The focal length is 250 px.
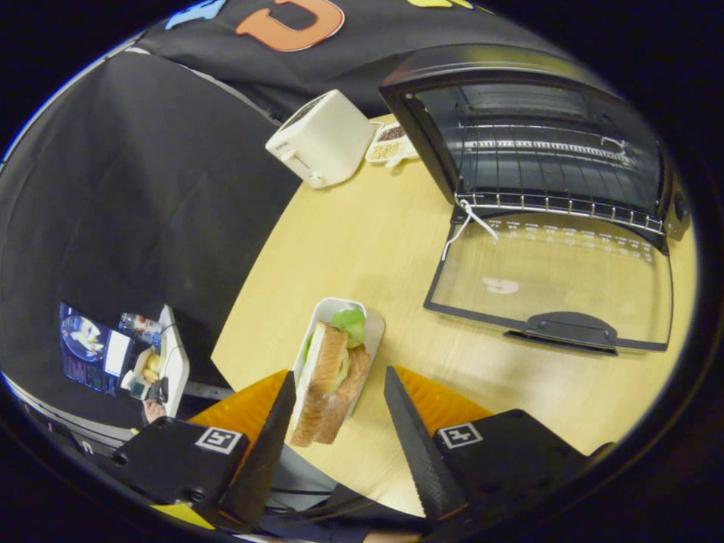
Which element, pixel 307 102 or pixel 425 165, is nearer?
pixel 425 165

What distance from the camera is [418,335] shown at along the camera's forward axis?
9.08 inches

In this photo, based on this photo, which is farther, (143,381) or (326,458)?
(143,381)

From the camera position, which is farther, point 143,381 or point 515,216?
point 143,381

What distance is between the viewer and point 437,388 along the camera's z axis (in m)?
0.105

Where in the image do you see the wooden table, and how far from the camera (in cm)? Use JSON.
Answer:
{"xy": [363, 234], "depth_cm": 34.1}

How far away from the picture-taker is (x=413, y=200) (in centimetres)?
32.3

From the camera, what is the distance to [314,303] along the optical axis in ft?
1.060

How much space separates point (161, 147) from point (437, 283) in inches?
35.47

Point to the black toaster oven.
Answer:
(438, 90)

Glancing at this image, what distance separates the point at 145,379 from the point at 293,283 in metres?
0.823

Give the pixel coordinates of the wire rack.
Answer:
[559, 204]

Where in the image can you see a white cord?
[467,207]

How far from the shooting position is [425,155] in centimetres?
20.4

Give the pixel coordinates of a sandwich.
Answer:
[329,385]

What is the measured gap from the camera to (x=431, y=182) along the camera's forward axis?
32.3 cm

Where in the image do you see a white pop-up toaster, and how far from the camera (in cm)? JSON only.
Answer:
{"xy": [323, 138], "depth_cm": 35.0}

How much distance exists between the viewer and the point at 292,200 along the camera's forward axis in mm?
515

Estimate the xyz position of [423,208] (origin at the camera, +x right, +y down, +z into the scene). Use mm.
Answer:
(81, -94, 307)

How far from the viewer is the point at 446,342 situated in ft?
0.700

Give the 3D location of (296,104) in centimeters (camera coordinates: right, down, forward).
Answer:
(-19.1, -62.9, 60.4)

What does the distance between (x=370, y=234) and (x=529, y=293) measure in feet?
0.710

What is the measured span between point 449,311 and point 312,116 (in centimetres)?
38.0
